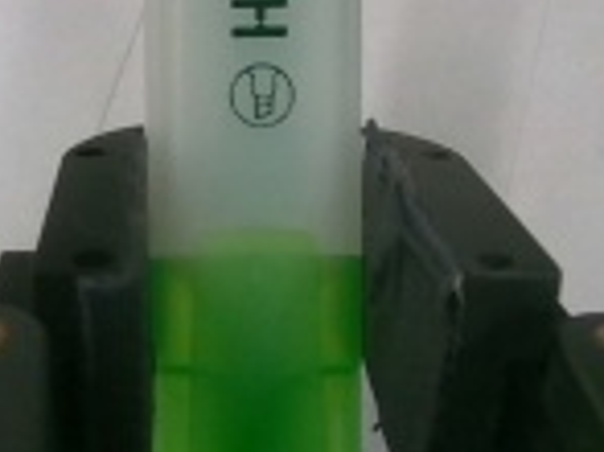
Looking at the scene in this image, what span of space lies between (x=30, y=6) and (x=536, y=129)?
0.407ft

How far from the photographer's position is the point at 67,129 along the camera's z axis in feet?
0.678

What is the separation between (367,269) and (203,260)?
1.8 centimetres

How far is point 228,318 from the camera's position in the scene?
8.7 cm

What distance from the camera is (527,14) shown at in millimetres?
212

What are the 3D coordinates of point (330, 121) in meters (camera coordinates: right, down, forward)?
(0.003, -0.010, 0.092)

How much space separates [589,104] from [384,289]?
4.95 inches

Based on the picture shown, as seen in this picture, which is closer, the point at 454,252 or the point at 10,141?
the point at 454,252

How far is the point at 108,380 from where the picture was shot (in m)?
0.077

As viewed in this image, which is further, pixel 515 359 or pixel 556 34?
pixel 556 34

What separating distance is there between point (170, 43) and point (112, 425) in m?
0.039

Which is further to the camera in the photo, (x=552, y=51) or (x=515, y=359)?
(x=552, y=51)

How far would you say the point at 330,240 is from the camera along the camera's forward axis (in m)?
0.091

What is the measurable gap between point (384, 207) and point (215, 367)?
0.94 inches

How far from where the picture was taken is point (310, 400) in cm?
8.7

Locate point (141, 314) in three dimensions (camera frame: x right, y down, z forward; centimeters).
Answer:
(-1.4, 0.8, 7.7)

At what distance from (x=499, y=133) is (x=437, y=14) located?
0.033 m

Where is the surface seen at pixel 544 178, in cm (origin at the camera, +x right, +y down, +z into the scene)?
(5.0, -0.9, 19.6)

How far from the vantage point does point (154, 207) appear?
0.093 metres

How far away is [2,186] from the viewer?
20.1 cm

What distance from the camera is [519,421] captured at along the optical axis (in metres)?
0.084
